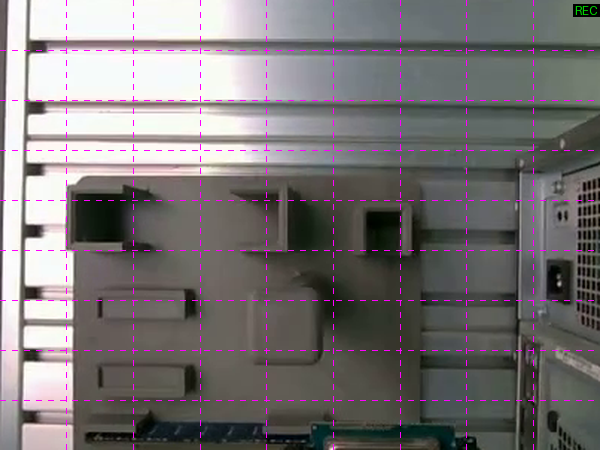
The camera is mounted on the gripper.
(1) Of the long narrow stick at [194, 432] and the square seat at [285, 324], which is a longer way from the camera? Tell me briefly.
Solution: The long narrow stick, by depth.
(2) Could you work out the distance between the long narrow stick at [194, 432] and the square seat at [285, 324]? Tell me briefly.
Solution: ~0.165 m
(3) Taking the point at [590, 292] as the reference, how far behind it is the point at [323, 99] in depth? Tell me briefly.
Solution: Roughly 0.100 m farther from the camera.
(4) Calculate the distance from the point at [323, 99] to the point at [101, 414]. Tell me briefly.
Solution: Approximately 0.241 m.
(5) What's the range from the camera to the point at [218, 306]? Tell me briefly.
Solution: Maybe 0.373 m.
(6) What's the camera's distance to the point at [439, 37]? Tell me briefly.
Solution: 0.371 m or so.
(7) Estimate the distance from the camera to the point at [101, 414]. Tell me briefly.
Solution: Roughly 0.371 m.
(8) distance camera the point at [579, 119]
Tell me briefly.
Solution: It's about 0.361 m away.
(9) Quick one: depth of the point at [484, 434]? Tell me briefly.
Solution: That's 0.361 m.
